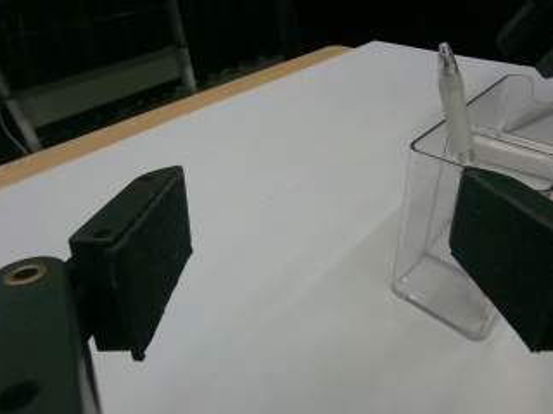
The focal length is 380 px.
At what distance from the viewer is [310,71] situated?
57.4 centimetres

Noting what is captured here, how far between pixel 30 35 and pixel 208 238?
2.166m

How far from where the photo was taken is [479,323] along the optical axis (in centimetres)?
20.8

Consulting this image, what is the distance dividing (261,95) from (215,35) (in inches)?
88.59

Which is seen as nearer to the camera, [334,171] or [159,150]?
[334,171]

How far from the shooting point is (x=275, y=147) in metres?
0.398

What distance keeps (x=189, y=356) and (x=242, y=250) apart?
86 mm

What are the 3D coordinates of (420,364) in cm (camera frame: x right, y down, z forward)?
(7.7, 8.4, 19.6)

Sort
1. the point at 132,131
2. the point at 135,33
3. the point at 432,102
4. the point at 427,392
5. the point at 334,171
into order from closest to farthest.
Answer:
the point at 427,392
the point at 334,171
the point at 432,102
the point at 132,131
the point at 135,33

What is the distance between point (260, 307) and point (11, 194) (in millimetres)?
292

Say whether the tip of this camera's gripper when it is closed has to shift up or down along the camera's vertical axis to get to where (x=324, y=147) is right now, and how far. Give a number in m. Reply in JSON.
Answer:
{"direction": "up", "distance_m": 0.058}

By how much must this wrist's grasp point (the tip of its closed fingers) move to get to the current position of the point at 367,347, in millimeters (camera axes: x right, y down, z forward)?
(41, 83, 99)

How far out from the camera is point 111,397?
20.0 centimetres

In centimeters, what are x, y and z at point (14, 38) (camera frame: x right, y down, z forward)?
(-127.2, -82.1, 187.2)

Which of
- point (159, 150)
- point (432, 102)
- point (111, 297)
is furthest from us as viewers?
point (432, 102)

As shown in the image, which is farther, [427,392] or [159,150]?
[159,150]

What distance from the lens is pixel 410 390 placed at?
18.6 cm

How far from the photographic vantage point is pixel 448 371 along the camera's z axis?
191 millimetres

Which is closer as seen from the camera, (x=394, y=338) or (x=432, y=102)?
(x=394, y=338)

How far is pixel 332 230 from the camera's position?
288mm

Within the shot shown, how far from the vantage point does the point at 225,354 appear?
0.701ft

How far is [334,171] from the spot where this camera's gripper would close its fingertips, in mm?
251

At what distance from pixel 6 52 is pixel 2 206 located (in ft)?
6.594

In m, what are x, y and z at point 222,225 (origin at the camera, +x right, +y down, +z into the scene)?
(-0.044, 0.015, 0.306)

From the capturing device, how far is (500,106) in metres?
0.240

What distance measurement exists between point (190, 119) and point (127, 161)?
103 millimetres

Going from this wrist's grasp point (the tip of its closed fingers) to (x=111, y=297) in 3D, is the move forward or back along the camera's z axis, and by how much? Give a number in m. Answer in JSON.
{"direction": "back", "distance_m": 0.032}
